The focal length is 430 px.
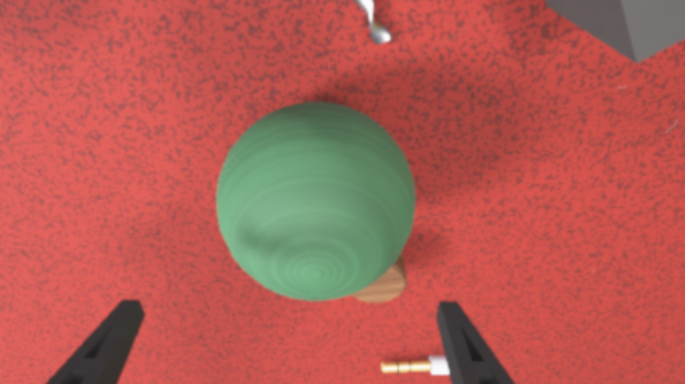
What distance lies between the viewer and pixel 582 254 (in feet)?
0.706

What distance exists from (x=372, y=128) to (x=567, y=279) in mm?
159

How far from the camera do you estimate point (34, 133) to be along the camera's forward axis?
0.531 feet

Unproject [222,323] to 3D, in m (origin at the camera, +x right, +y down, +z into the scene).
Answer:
(-0.070, 0.076, 0.240)

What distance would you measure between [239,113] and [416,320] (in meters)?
0.155

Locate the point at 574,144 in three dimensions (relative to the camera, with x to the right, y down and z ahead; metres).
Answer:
(0.092, -0.019, 0.176)

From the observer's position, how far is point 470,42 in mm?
149

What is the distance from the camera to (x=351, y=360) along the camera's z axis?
0.878 ft

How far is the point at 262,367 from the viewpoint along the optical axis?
26.9cm

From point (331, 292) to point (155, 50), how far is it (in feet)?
0.335

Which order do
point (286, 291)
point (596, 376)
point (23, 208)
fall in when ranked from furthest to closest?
point (596, 376) → point (23, 208) → point (286, 291)

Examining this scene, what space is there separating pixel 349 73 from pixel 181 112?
65 millimetres

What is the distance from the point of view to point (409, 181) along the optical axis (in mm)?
132

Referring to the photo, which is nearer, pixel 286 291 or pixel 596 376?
pixel 286 291

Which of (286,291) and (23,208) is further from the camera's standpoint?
(23,208)

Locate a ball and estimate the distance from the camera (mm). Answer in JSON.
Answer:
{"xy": [315, 200], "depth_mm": 113}

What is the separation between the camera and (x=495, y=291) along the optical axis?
0.230 meters

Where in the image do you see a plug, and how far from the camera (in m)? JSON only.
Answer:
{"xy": [430, 363], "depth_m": 0.260}

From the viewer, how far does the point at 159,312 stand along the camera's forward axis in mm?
232
